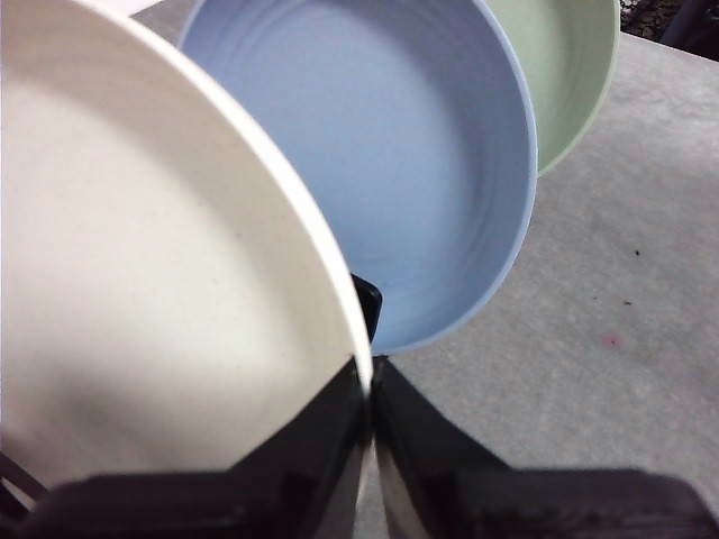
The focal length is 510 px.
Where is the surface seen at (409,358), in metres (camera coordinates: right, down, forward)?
(0.026, 0.055, 0.314)

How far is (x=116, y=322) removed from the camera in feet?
0.52

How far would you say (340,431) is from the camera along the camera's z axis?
3.60 inches

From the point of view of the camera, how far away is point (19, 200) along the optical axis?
15.4 centimetres

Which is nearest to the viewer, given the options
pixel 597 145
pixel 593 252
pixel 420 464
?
pixel 420 464

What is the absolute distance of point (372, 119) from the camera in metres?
0.25

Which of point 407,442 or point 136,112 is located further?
point 136,112

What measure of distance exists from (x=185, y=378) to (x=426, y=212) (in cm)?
14.1

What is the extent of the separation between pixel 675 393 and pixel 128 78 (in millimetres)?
332

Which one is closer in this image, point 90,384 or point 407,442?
point 407,442

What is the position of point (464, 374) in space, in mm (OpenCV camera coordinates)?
(59, 64, 311)

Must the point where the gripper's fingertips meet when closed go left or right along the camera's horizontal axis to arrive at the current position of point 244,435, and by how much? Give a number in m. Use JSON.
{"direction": "left", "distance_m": 0.038}

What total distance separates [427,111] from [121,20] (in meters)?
0.14

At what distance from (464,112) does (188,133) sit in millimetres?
128

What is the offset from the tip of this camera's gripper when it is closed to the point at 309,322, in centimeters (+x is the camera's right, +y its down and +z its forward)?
(-1.6, -1.2, 0.7)

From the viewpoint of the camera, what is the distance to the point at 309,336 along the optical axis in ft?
0.46

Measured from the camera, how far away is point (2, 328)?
0.17m

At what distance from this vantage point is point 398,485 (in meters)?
0.09

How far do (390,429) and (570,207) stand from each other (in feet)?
1.22

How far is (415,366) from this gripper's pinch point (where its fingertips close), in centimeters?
18.4

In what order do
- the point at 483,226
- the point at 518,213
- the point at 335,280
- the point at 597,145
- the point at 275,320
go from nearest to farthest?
the point at 335,280
the point at 275,320
the point at 518,213
the point at 483,226
the point at 597,145

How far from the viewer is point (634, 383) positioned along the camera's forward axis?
31.5 centimetres

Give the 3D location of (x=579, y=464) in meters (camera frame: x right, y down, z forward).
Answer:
(0.115, 0.106, 0.280)

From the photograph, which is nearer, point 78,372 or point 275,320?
point 275,320

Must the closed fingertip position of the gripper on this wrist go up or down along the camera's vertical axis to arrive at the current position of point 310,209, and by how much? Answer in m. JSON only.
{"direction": "up", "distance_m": 0.041}

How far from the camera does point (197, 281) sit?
0.15 meters

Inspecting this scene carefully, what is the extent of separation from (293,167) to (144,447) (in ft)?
0.56
